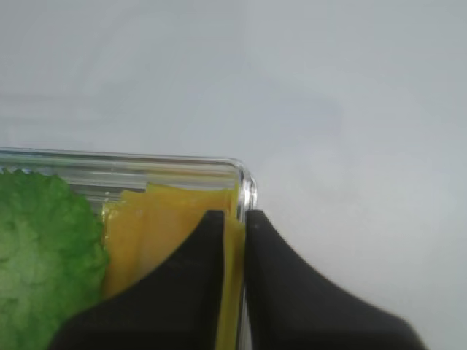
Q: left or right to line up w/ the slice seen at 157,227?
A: left
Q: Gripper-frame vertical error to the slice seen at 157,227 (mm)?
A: 32 mm down
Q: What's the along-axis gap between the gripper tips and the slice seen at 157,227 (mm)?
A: 58 mm
